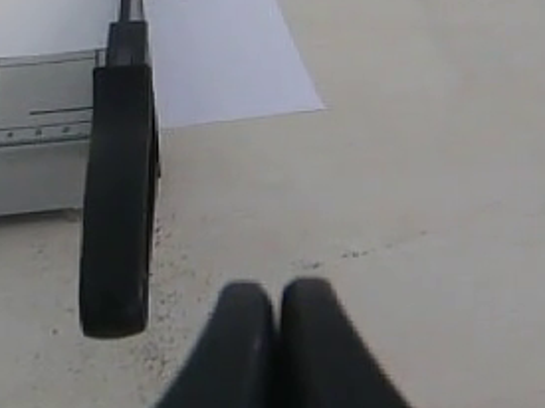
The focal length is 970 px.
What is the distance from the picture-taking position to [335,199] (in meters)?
0.381

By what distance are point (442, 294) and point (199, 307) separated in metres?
0.085

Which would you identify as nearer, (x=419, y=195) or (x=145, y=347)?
(x=145, y=347)

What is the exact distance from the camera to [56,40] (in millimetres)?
399

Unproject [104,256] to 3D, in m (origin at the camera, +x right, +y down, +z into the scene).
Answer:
(-0.046, 0.014, 0.270)

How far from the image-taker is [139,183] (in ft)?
0.952

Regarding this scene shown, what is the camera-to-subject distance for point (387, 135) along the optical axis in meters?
0.406

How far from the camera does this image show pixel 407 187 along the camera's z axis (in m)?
0.384

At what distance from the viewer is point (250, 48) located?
45.5 centimetres

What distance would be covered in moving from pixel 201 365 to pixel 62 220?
0.292 meters

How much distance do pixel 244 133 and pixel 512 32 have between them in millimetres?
142

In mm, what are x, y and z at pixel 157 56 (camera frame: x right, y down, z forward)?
(-54, -69, 453)

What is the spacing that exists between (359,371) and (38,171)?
282mm

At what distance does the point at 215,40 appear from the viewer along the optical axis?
0.460 meters

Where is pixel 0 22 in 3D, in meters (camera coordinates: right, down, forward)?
(-0.115, -0.077, 0.410)

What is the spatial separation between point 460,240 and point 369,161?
5.4 cm

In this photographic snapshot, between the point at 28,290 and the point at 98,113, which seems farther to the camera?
the point at 28,290

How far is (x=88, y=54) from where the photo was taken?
0.391 metres

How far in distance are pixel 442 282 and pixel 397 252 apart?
0.020 metres

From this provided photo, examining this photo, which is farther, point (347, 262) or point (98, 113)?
point (347, 262)

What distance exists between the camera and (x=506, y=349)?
0.327 metres
